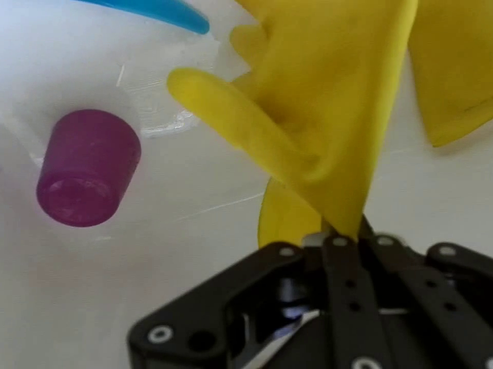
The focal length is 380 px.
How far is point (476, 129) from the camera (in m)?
0.40
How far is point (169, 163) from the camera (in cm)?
37.0
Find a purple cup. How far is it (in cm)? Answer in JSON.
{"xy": [88, 169], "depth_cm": 27.6}
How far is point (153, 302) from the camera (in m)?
0.45
